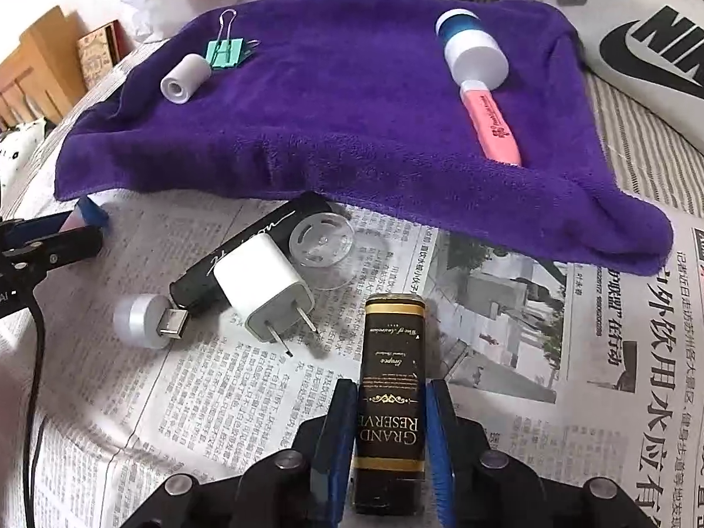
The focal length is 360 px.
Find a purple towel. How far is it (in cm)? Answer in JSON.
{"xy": [346, 104], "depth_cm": 19.4}
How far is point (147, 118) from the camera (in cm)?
21.1
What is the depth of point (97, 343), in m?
0.135
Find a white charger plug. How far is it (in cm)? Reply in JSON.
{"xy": [261, 285], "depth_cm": 12.1}
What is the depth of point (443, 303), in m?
0.144
